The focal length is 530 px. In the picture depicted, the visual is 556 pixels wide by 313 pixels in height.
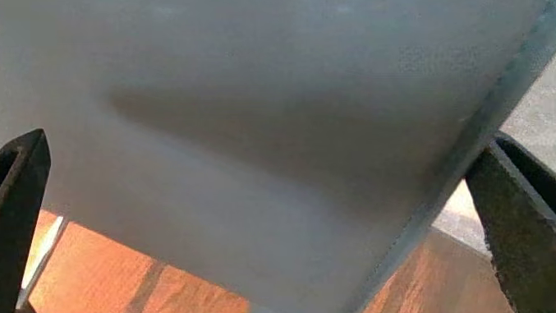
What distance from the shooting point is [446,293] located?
0.809 metres

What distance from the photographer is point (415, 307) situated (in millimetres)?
793

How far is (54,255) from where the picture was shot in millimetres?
779

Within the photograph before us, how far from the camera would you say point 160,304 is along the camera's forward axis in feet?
2.457

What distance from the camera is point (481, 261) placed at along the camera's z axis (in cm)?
84.1

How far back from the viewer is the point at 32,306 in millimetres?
738

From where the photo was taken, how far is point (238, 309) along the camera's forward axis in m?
0.756

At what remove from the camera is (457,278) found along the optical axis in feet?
2.698

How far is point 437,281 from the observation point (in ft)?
2.686
